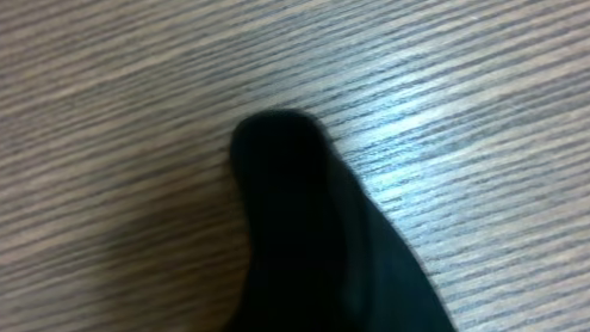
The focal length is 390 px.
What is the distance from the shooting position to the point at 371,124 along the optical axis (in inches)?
4.55

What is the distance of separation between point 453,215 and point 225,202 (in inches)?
2.69

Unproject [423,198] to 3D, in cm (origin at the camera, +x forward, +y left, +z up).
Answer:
(11.4, -3.9, -1.0)

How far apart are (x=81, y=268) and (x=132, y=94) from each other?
54 mm

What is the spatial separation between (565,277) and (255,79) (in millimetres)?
111

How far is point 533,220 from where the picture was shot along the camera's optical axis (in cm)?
11.3

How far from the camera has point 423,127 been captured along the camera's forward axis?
11.5 cm

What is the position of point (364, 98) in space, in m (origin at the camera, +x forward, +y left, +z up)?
(0.116, -0.021, 0.020)

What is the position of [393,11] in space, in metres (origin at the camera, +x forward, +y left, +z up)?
(0.117, -0.030, 0.046)

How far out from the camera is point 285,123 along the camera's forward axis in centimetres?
11.6

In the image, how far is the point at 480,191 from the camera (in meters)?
0.114

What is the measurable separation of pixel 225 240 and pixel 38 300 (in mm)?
60

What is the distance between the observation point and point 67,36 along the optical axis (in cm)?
12.0

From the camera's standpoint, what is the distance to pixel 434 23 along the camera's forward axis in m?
0.116

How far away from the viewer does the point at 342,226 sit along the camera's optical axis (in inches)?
4.35

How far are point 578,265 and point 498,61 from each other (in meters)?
0.066

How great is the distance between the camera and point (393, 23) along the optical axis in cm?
11.6

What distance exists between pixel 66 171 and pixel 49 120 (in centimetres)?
1.6
